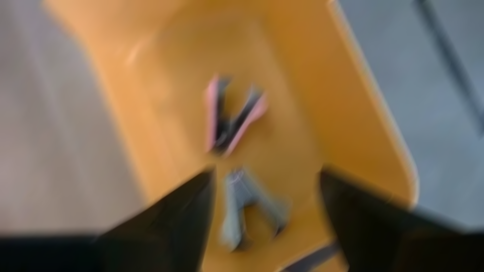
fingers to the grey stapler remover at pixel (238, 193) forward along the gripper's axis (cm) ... 5
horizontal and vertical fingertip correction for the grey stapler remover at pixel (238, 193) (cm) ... left 2, down 4
